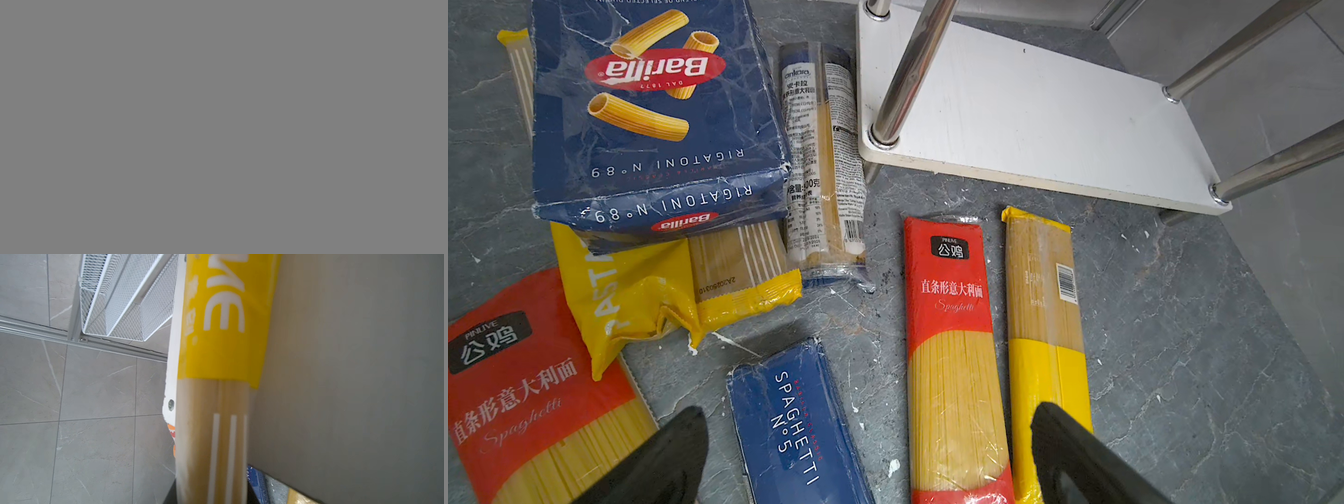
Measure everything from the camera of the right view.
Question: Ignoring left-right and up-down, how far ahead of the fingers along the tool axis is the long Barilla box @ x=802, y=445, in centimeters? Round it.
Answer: 8

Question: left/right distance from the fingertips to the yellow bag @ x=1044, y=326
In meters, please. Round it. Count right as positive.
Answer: +0.17

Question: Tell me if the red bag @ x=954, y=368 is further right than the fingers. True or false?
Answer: true

